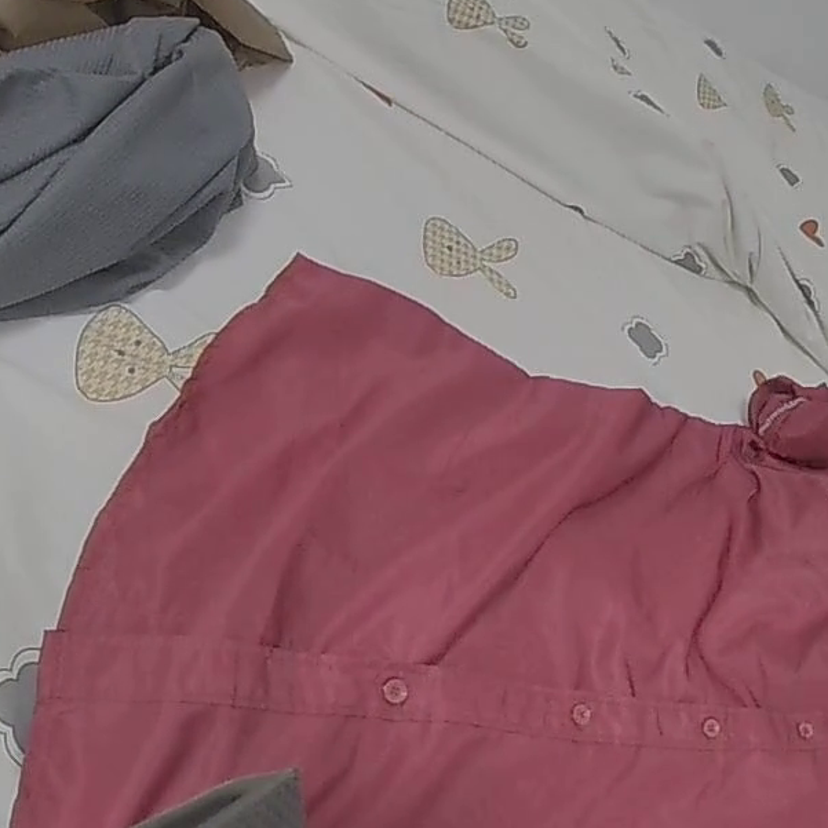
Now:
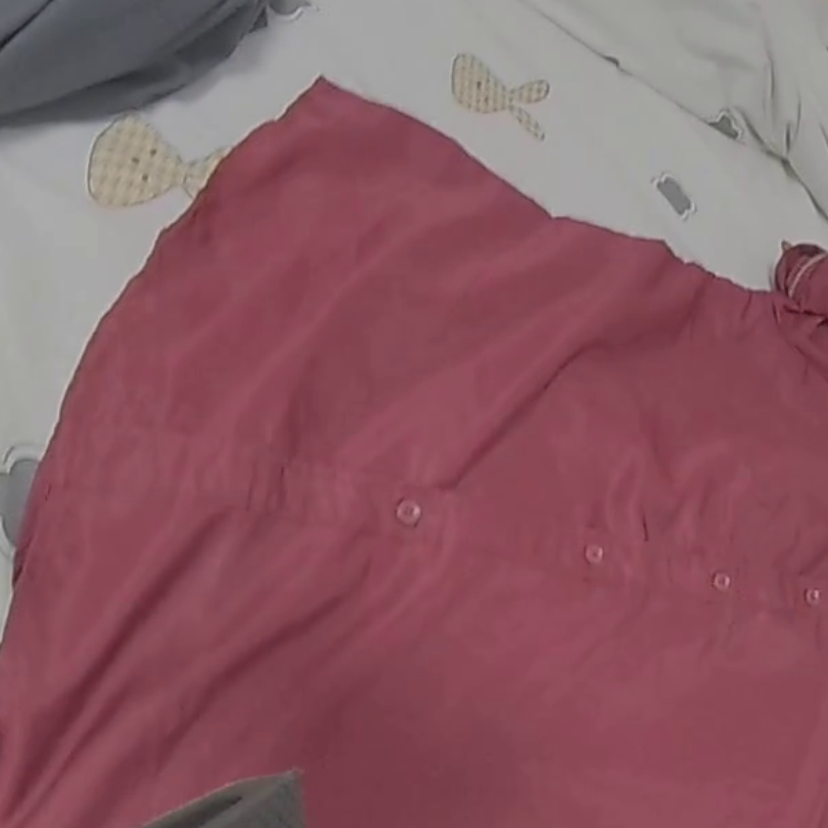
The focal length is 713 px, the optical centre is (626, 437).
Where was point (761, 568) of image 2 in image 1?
[760, 707]
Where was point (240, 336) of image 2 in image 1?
[234, 529]
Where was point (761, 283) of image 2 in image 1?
[735, 417]
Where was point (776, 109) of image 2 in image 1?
[737, 241]
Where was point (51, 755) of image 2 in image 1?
out of view
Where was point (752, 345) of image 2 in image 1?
[730, 483]
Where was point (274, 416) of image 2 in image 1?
[273, 609]
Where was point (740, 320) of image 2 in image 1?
[717, 459]
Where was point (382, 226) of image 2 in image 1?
[365, 405]
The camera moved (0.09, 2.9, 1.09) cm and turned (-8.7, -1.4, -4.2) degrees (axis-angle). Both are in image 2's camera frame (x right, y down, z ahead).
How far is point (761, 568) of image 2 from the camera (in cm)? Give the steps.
Match in image 1: (760, 707)
Lens distortion: too large to triangulate
Depth ~ 46.2 cm
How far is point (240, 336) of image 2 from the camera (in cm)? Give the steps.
Match in image 1: (234, 529)
Lens distortion: too large to triangulate
Depth ~ 30.2 cm
